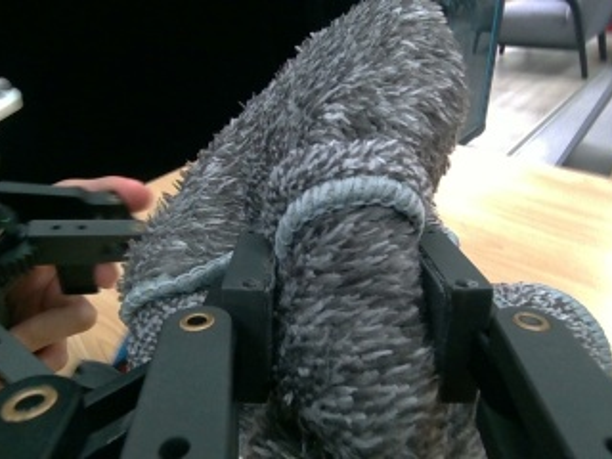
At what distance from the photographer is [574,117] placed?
2.042m

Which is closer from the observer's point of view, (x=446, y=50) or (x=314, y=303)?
(x=314, y=303)

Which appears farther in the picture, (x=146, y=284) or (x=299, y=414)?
(x=146, y=284)

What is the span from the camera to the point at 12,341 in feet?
0.459

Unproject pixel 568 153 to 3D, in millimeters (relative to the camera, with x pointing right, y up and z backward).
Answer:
(1013, 291, -1594)

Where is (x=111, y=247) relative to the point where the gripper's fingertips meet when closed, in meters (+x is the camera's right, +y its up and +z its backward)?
(-0.097, 0.000, -0.076)

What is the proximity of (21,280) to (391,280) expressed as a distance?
0.190 meters

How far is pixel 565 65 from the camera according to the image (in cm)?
302.7

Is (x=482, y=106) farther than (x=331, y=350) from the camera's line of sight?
Yes

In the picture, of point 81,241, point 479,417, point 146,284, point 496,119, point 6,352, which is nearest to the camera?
point 479,417

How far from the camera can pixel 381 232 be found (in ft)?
0.266

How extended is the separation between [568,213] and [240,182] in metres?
0.402

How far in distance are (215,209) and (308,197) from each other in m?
0.037

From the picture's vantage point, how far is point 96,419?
0.206 feet

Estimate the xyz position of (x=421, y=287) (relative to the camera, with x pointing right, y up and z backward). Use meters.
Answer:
(0.023, -0.011, -0.082)

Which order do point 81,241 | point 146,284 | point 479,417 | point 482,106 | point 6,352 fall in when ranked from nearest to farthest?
point 479,417
point 146,284
point 6,352
point 81,241
point 482,106

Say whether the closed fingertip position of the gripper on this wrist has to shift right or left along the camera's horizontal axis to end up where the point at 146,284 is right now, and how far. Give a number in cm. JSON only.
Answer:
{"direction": "left", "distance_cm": 4.8}

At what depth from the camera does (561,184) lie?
44.9cm

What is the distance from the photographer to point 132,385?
0.067 meters

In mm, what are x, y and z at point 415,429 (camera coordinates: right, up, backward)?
(19, -35, -73)

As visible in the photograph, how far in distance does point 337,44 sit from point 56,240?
0.144 m

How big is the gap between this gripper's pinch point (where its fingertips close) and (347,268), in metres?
0.034

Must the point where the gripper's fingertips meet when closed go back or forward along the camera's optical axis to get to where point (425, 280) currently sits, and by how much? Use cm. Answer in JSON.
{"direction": "back", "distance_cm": 3.1}

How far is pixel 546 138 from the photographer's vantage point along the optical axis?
6.013 feet

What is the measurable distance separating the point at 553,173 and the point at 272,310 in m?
0.491

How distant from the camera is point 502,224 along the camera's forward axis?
0.399 meters
